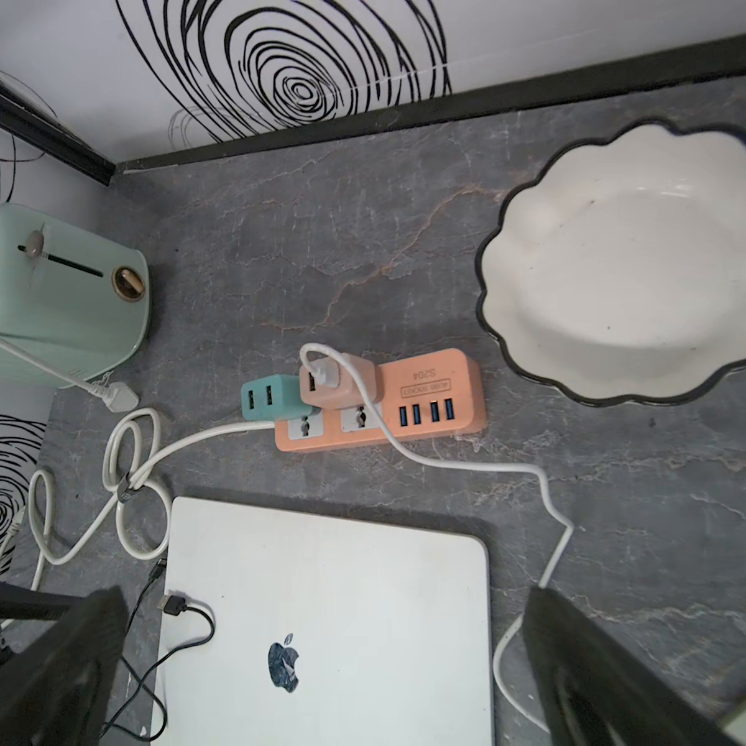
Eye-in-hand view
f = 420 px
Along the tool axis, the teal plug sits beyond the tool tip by 18.7 cm.
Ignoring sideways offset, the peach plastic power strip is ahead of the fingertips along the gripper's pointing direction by 17.8 cm.
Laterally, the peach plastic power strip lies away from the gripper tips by 6.7 cm right.
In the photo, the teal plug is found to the left of the gripper.
